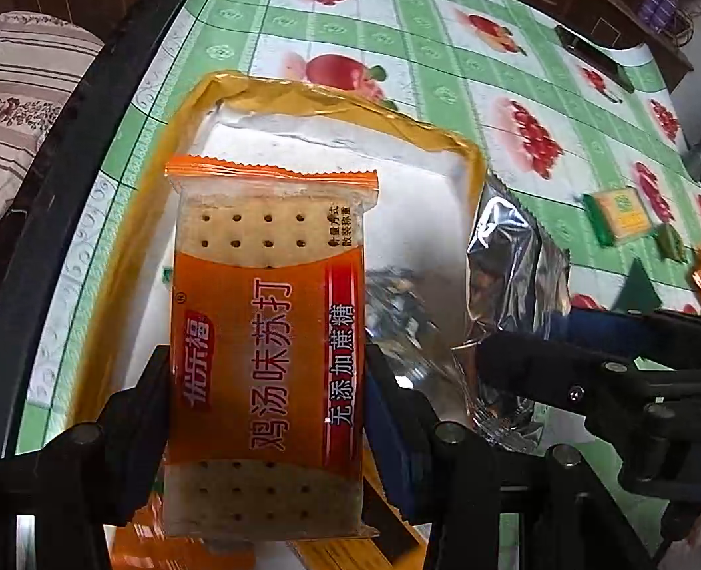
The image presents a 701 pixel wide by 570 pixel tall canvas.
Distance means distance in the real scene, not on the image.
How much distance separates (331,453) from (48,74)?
0.693m

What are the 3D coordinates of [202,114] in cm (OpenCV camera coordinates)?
(-8.4, -9.9, 21.4)

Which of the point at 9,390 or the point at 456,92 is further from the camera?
the point at 456,92

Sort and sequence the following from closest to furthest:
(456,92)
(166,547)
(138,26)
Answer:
(166,547), (138,26), (456,92)

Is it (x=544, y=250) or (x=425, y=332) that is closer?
(x=544, y=250)

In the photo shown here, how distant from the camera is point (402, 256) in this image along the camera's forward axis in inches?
9.68

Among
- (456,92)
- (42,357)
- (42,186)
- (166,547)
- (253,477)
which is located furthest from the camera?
(456,92)

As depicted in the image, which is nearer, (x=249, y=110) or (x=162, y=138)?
(x=162, y=138)

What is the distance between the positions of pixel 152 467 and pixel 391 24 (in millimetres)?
434

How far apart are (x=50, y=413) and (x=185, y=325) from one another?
0.121 meters

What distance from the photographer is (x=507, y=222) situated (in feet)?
0.496

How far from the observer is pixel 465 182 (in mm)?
263

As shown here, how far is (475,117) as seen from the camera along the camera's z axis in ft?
1.089

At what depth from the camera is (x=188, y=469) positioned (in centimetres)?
9.6

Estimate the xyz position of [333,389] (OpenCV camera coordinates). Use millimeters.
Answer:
(-4, 28, 109)

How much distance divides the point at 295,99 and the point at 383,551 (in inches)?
9.70

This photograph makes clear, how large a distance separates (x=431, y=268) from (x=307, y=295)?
0.150m

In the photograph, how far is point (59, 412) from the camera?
0.153 metres

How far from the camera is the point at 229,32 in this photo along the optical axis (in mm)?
301

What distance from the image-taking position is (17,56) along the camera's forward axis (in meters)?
0.436

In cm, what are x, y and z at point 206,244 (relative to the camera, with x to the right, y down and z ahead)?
(-4.0, -1.1, 10.9)

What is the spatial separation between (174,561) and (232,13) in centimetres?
41.9

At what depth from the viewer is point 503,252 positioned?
149mm
